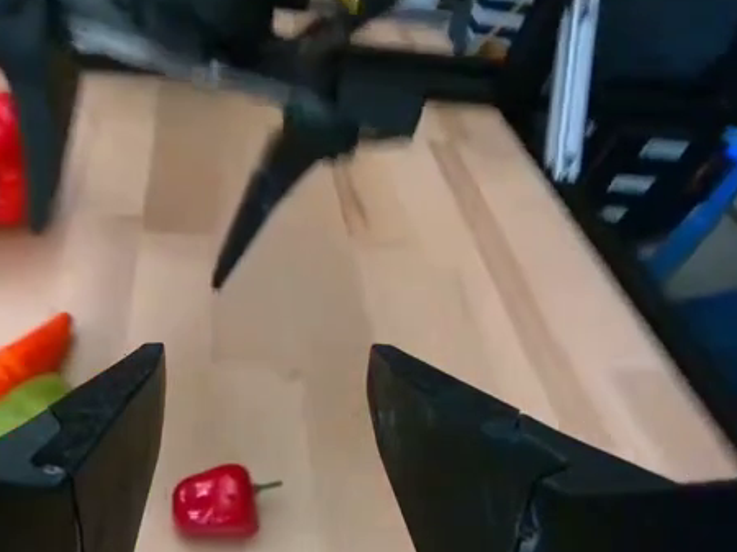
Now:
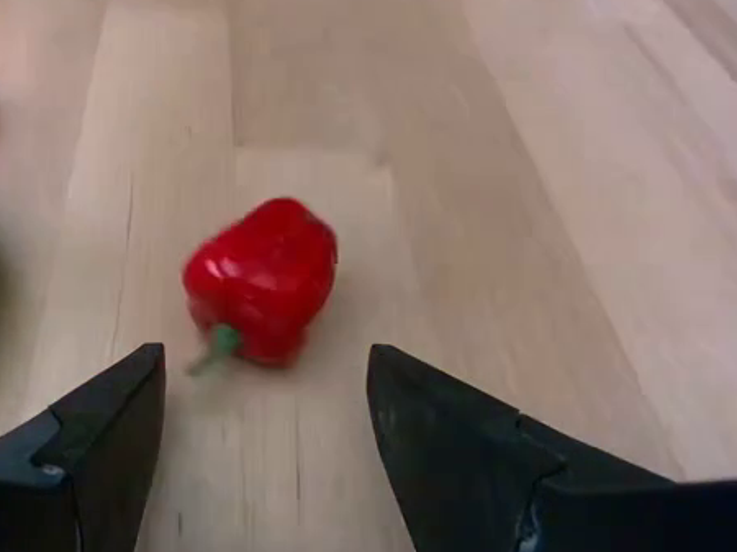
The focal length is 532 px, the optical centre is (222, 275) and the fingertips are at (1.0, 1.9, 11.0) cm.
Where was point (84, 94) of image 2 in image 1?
[127, 323]
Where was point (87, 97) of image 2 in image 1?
[129, 326]
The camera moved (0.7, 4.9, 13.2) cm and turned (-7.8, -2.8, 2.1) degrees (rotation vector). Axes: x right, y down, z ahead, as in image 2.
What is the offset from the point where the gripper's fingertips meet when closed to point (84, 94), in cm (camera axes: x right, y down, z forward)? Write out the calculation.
Same point in image 1: (127, 323)
Lens distortion: small
Corrected for the turn = (127, 323) rotated by (7.8, 2.8, -2.1) degrees = (154, 253)
Shift in y = 253 - 94 = 159 px
Pixels from centre = 253 - 275 = -22 px
Depth = (focal length × move down - pixels from centre × move ahead) / shift = (532 × 4.9 - (-22) × 13.2) / 159 = (2606.8 - (-290.4)) / 159 = 2897.2 / 159 = 18.2 cm
Right of the camera = (x - centre x) × depth / focal length = (84 - 222) × 18.2 / 532 = -4.7 cm
Down from the camera = (y - centre y) × depth / focal length = (94 - 275) × 18.2 / 532 = -6.2 cm
From the fingertips = (right, down, depth) - fingertips = (-4.7, -6.2, 18.2) - (1.0, 1.9, 11.0) = (-5.7, -8.1, 7.2) cm
Is that point where the fingertips would close? no
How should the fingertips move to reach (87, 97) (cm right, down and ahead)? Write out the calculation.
Same point in image 1: (129, 326)
Lens distortion: small
Corrected for the turn = (129, 326) rotated by (7.8, 2.8, -2.1) degrees = (157, 256)
Shift in y = 256 - 97 = 159 px
Pixels from centre = 256 - 275 = -19 px
Depth = (focal length × move down - pixels from centre × move ahead) / shift = (532 × 4.9 - (-19) × 13.2) / 159 = (2606.8 - (-250.8)) / 159 = 2857.6 / 159 = 18.0 cm
Right of the camera = (x - centre x) × depth / focal length = (87 - 222) × 18.0 / 532 = -4.6 cm
Down from the camera = (y - centre y) × depth / focal length = (97 - 275) × 18.0 / 532 = -6.0 cm
From the fingertips = (right, down, depth) - fingertips = (-4.6, -6.0, 18.0) - (1.0, 1.9, 11.0) = (-5.6, -7.9, 7.0) cm
Is that point where the fingertips would close? no
